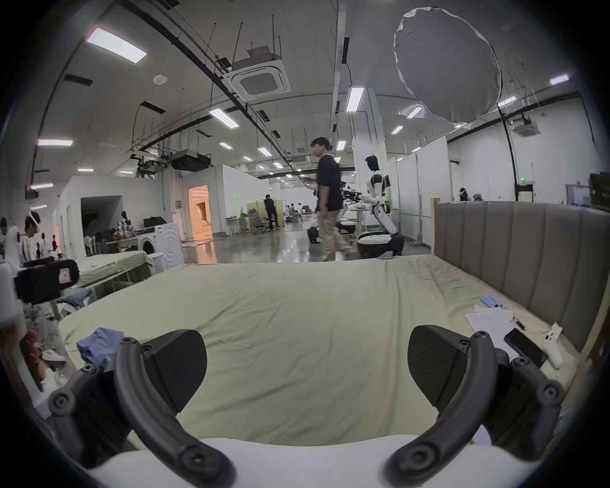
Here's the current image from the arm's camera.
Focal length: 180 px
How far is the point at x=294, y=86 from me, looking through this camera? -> 474.4 centimetres
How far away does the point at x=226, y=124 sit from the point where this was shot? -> 395.7 centimetres
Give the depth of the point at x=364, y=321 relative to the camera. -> 48.7 centimetres
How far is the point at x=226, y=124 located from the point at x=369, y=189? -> 422.1 centimetres
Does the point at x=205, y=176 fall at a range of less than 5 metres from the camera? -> nope
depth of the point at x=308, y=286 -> 78.9 centimetres
